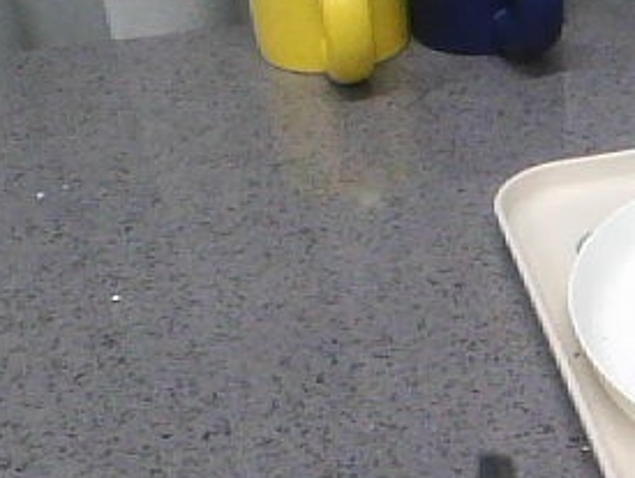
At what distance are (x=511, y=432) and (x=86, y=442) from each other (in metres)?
0.142

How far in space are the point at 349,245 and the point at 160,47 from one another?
0.858 ft

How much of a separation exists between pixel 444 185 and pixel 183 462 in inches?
7.53

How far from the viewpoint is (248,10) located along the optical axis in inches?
28.15

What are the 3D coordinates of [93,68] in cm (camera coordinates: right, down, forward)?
(-12.4, -9.5, 67.0)

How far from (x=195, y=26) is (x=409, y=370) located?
0.370m

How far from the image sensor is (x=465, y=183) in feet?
1.655

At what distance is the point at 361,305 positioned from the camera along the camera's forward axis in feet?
1.425

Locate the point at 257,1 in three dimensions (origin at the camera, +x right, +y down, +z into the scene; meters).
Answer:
(-0.031, -0.128, 0.631)

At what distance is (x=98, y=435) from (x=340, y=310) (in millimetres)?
99

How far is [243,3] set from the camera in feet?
2.347

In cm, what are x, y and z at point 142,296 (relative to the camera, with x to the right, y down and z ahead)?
(-6.8, 2.3, 46.1)

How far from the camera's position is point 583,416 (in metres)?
0.345

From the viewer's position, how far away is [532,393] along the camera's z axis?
37.5 cm

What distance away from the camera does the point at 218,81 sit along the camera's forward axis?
0.632m

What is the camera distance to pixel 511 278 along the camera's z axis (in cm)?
43.5

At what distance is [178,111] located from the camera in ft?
1.991
